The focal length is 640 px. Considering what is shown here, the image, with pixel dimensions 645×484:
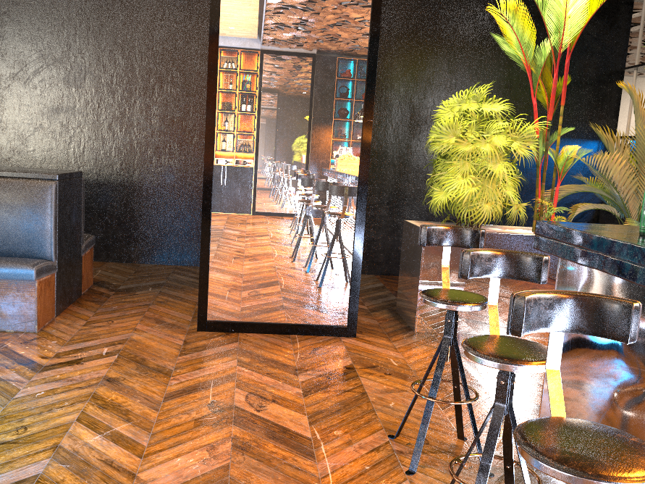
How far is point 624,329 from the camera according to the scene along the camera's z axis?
5.27 ft

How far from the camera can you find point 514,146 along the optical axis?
5097 millimetres

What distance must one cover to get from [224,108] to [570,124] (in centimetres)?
490

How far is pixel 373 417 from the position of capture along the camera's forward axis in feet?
11.6

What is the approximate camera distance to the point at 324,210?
195 inches

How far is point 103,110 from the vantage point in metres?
7.29

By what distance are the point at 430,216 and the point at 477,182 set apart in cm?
268

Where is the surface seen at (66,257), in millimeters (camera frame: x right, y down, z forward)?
(-2129, 130, 5289)

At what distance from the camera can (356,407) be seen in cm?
368

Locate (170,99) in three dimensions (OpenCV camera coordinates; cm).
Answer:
(-175, -163, 735)

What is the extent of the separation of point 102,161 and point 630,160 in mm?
5524

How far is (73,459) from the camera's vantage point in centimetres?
284

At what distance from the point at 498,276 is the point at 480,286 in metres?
3.07

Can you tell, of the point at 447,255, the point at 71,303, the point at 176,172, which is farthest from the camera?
the point at 176,172

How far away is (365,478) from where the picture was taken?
287 cm

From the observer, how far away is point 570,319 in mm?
1665

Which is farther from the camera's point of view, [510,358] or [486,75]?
[486,75]

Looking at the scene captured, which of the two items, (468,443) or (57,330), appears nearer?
(468,443)

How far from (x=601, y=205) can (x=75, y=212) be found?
458 centimetres

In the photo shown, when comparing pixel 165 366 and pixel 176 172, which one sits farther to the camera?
pixel 176 172

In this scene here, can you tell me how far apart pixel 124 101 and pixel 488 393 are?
529 cm

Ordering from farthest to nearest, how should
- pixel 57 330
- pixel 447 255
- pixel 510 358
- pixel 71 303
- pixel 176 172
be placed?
pixel 176 172 > pixel 71 303 > pixel 57 330 > pixel 447 255 > pixel 510 358

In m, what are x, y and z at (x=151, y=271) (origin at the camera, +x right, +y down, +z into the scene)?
(-1.92, 0.33, 7.17)
